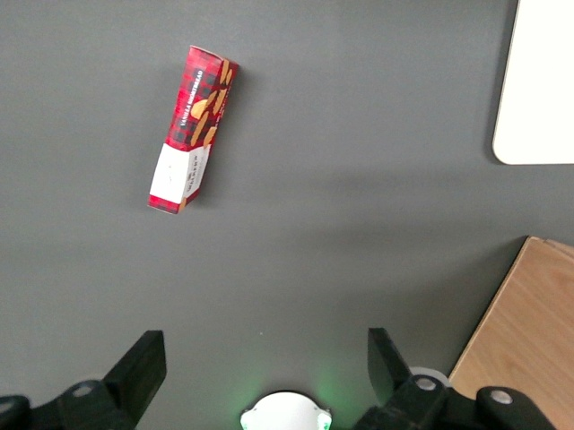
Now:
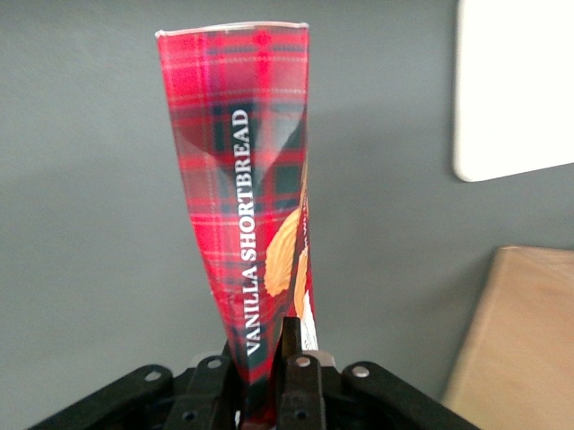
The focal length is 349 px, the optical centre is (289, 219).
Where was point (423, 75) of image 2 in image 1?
[476, 54]
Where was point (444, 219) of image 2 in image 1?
[474, 198]
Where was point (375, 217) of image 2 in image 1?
[407, 182]
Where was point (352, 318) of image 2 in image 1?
[370, 276]
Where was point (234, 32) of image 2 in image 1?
moved
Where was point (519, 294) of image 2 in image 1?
[536, 280]
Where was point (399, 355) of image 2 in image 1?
[408, 324]
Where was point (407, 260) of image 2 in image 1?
[431, 231]
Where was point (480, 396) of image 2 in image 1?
[478, 373]
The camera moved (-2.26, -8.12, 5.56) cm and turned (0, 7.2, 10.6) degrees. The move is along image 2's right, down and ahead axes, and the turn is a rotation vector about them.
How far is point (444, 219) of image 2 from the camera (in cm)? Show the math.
In image 1: (474, 198)
Lens distortion: small
With the camera's turn undone = (474, 198) rotated by (0, -7.2, -10.6) degrees = (415, 171)
Parallax in y = 171 - 219 = -48 px
Pixels from centre = 171 - 219 = -48 px
Depth = (focal length × move down - pixels from centre × move ahead) / parallax = (349 × (-8.12) - (-48) × 5.56) / (-48) = (-2833.88 - (-266.88)) / (-48) = -2567 / (-48) = 53.5 cm
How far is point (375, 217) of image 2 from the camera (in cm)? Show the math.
In image 1: (407, 182)
Lens distortion: small
With the camera's turn undone = (407, 182) rotated by (0, -7.2, -10.6) degrees = (352, 167)
Parallax in y = 167 - 217 = -50 px
Pixels from centre = 167 - 219 = -52 px
Depth = (focal length × move down - pixels from centre × move ahead) / parallax = (349 × (-8.12) - (-52) × 5.56) / (-50) = (-2833.88 - (-289.12)) / (-50) = -2544.76 / (-50) = 50.9 cm
